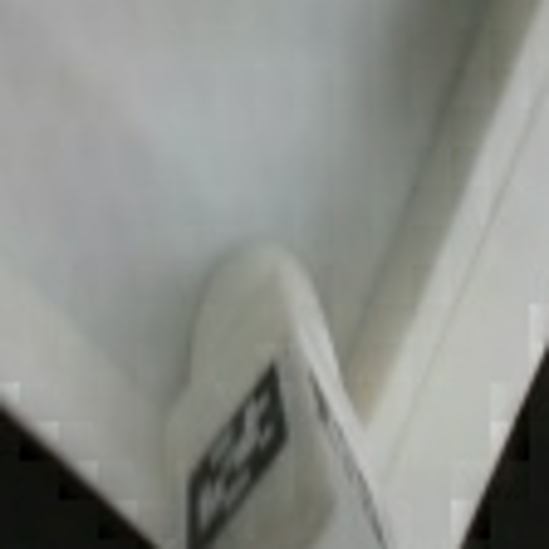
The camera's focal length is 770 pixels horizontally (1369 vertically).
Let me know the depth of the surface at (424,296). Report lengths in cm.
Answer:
16.6 centimeters
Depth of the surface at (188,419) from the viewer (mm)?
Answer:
168 millimeters
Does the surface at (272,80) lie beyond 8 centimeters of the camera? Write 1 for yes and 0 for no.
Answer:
1
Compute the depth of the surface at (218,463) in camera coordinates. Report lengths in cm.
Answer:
14.1 centimeters
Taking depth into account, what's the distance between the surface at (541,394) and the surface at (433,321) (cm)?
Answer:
5.0 centimeters
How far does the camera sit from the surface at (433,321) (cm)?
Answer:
16.7 centimeters
